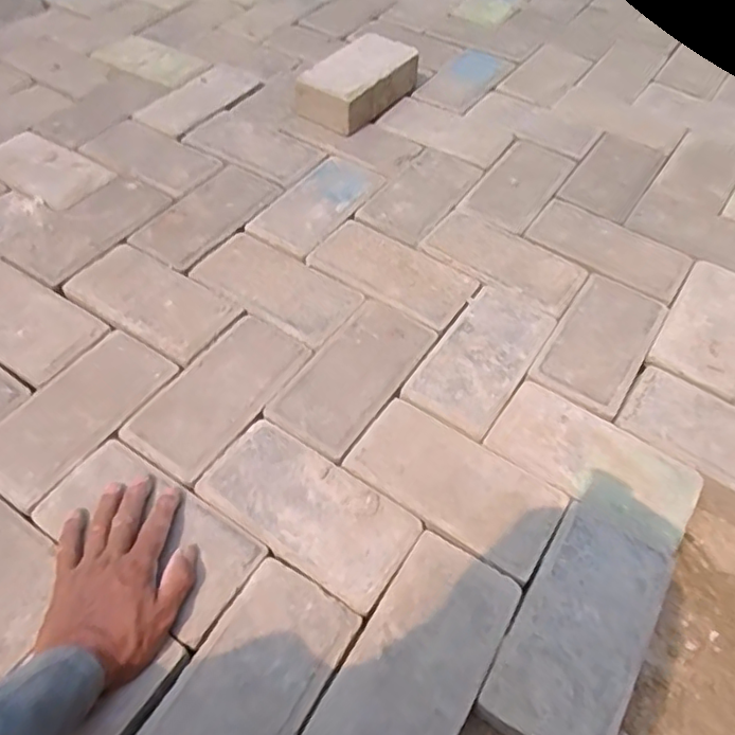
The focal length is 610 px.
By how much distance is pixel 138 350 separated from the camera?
0.692 m

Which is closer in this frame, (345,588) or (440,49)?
(345,588)

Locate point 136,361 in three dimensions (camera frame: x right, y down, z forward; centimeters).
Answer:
(-25.7, -0.6, 68.2)

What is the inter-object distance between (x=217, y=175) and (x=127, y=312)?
11.72 inches

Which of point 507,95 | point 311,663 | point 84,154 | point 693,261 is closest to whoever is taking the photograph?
point 311,663

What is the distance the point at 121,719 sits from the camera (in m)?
0.479

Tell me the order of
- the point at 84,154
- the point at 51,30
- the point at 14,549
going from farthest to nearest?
the point at 51,30 > the point at 84,154 > the point at 14,549

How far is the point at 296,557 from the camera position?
0.566 meters

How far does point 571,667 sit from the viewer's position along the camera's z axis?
1.676 ft

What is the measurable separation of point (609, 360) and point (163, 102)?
0.835m

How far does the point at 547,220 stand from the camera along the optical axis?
0.875 metres

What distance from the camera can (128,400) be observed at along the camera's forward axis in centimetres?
65.3

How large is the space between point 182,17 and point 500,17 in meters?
0.661

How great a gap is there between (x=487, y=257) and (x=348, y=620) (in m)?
0.498

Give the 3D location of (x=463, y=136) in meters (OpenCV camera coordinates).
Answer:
(0.157, -0.379, 1.007)

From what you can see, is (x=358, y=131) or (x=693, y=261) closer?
(x=693, y=261)

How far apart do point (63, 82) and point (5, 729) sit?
3.444ft

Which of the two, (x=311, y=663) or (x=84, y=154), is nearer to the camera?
(x=311, y=663)

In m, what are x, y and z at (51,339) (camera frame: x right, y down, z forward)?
(-0.361, -0.032, 0.702)

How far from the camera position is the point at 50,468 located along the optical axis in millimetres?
605

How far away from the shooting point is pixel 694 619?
0.597m

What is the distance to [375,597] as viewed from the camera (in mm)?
544

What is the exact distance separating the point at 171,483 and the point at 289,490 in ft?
0.377
